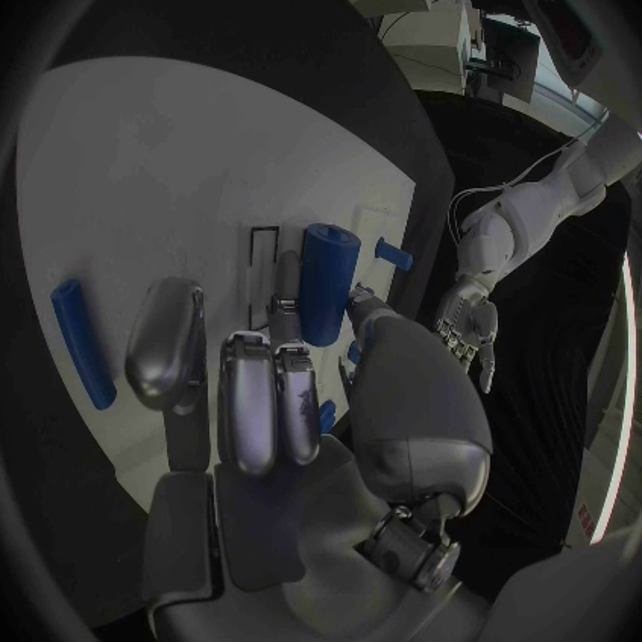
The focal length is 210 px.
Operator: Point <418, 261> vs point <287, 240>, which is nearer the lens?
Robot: point <287, 240>
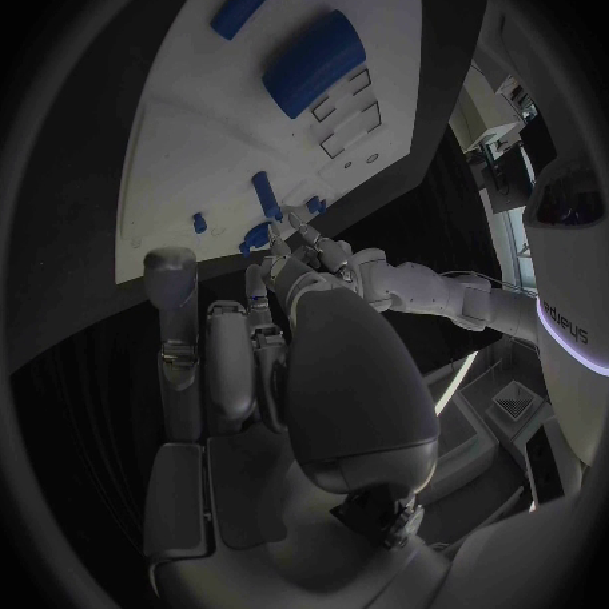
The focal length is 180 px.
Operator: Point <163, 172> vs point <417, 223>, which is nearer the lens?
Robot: point <163, 172>
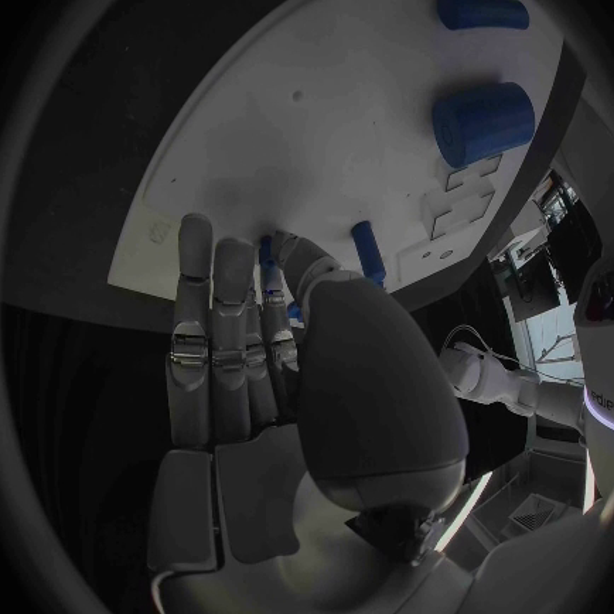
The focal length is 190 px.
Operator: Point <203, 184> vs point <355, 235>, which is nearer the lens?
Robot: point <203, 184>
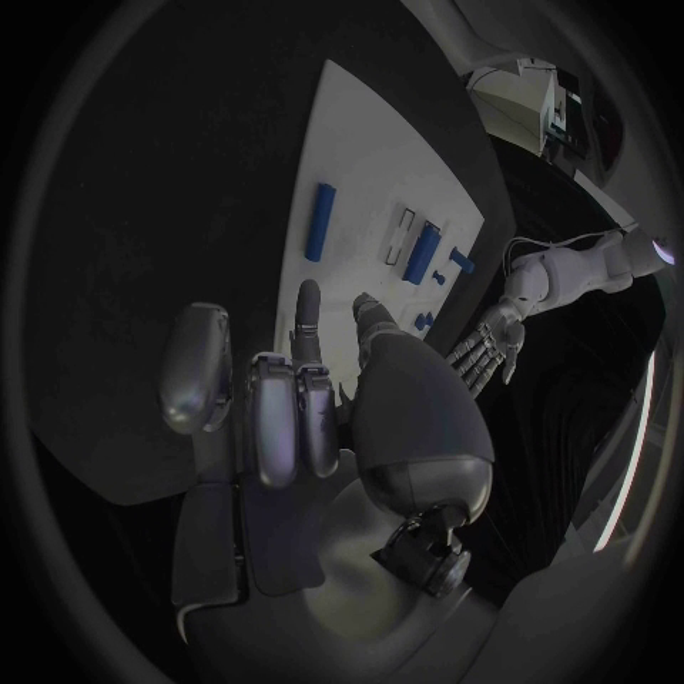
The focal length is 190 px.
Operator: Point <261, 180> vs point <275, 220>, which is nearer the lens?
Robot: point <261, 180>
